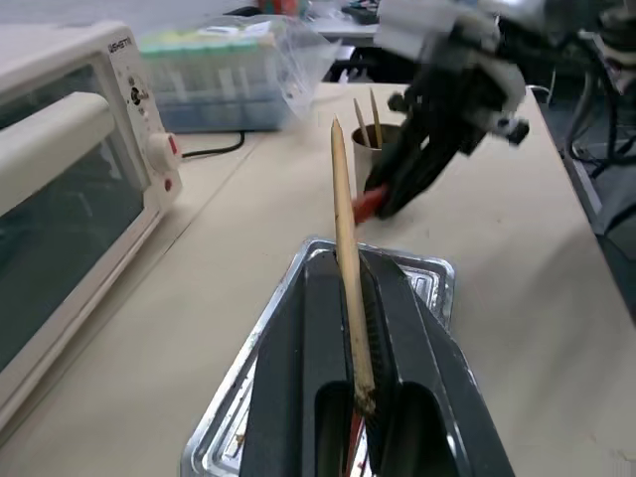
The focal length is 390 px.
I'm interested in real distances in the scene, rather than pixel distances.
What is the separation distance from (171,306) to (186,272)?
0.142 feet

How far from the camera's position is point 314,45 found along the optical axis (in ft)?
2.121

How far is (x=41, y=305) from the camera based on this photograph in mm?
270

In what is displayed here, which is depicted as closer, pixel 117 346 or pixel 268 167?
pixel 117 346

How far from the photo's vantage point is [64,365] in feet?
0.973

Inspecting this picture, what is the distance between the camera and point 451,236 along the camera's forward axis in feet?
1.270

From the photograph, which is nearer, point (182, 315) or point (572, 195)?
point (182, 315)

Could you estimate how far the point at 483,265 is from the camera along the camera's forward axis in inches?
13.82

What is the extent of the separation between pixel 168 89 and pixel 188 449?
52.9cm

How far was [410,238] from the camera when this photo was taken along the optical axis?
385 millimetres

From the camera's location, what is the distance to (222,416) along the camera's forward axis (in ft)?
0.812

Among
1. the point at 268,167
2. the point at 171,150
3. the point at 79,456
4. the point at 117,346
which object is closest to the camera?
the point at 79,456

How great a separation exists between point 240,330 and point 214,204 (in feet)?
0.670

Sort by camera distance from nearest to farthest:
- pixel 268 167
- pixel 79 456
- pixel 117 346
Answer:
pixel 79 456, pixel 117 346, pixel 268 167

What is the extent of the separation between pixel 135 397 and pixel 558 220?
42.2 cm

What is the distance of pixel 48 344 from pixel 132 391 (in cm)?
6.5

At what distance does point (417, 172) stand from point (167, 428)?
0.842 ft

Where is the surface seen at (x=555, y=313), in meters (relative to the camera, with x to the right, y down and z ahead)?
(0.190, 0.059, 0.305)

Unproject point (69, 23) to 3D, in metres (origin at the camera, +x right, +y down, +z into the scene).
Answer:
(-0.219, -0.194, 0.350)

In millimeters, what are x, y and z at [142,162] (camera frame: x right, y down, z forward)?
(-158, -71, 363)

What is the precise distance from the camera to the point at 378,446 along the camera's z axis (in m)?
0.064

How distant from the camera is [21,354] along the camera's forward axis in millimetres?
251

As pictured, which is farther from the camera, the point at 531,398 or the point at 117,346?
the point at 117,346
